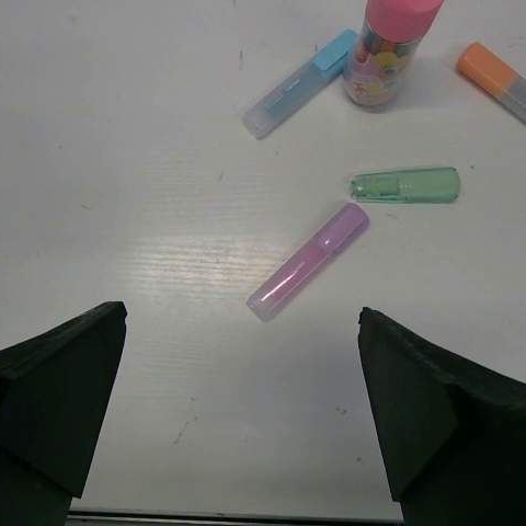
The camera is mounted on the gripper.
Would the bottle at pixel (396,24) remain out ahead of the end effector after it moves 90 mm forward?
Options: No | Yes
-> Yes
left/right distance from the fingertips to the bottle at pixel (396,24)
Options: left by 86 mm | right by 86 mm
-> right by 86 mm
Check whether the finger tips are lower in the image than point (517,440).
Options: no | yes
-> no
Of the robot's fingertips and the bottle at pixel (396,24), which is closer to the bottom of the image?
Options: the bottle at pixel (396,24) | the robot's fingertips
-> the robot's fingertips
